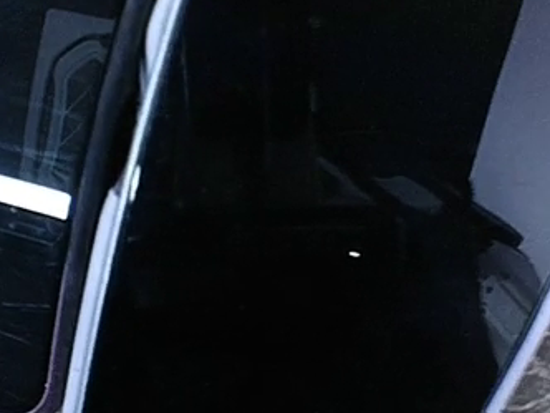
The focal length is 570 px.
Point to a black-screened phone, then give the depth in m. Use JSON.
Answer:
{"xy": [352, 206], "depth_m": 0.085}

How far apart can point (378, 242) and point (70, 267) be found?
4.9cm

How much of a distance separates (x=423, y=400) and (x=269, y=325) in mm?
31

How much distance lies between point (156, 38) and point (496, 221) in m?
0.059

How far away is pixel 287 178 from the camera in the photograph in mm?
83

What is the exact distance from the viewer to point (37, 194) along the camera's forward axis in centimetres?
8.4

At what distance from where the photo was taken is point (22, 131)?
8.1 cm

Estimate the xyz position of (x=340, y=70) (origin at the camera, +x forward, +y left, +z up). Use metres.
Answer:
(0.080, -0.009, 0.019)

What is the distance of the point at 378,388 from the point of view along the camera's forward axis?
0.305 feet

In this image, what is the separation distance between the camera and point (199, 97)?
0.263ft

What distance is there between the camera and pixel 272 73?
7.9cm

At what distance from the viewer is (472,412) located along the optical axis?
0.311 feet

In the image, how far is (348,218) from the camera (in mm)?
85

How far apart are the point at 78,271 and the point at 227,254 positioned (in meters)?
0.024

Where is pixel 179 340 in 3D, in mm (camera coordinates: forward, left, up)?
(90, 15, -22)
